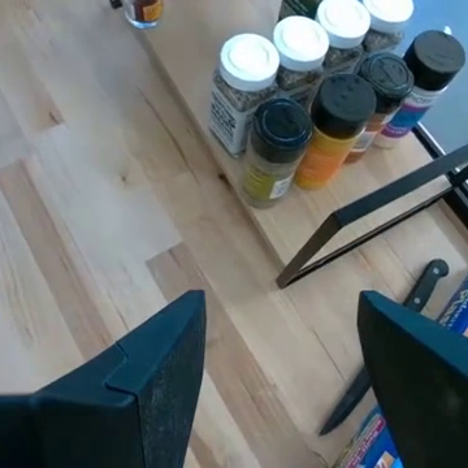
> Moving a pointer leftward across the image, is the jar at (250,59) reached after the black-handled knife at (437,268)?
yes
> Pulling a string tight with the jar at (250,59) as the anchor and the black-handled knife at (437,268) as the far end, which way does it stretch in the image, right or left?
right
